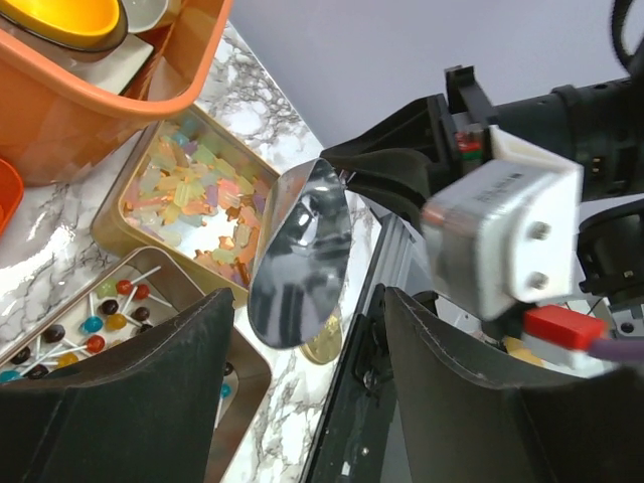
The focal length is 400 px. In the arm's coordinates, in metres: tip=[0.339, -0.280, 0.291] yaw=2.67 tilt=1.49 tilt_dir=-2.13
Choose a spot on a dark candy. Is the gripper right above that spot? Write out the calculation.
Dark candy: at (23, 356)
Going straight down, the gripper lands at: (307, 295)
Gap right in the picture ≈ -0.039 m
Gap up in the picture ≈ 0.023 m (as if seen from straight overhead; perspective puts the point's pixel below the landing spot)
Picture right, in the arm's axes = (cos(yaw), sin(yaw)) = (cos(2.67), sin(2.67)) = (-0.891, 0.454)
Picture up, in the arm's axes = (-sin(yaw), cos(yaw)) = (-0.454, -0.891)
Move = gap right · picture right + gap up · picture up = -0.039 · (-0.891, 0.454) + 0.023 · (-0.454, -0.891) = (0.024, -0.038) m
New position = tip + move = (0.339, -0.280) + (0.024, -0.038) = (0.363, -0.318) m
Distance to move = √(0.024² + (-0.038)²) = 0.045 m
Lined up (within 0.02 m)? 0.045 ≥ 0.02, so no
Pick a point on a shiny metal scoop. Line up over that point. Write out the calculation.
Shiny metal scoop: at (305, 238)
Going straight down, the gripper lands at: (307, 295)
Gap right in the picture ≈ 0.010 m
Gap up in the picture ≈ 0.036 m
Picture right, in the arm's axes = (cos(yaw), sin(yaw)) = (cos(2.67), sin(2.67)) = (-0.891, 0.454)
Picture up, in the arm's axes = (-sin(yaw), cos(yaw)) = (-0.454, -0.891)
Move = gap right · picture right + gap up · picture up = 0.010 · (-0.891, 0.454) + 0.036 · (-0.454, -0.891) = (-0.025, -0.028) m
New position = tip + move = (0.339, -0.280) + (-0.025, -0.028) = (0.314, -0.308) m
Distance to move = √((-0.025)² + (-0.028)²) = 0.038 m
Lined up already (within 0.02 m)? 0.038 ≥ 0.02, so no
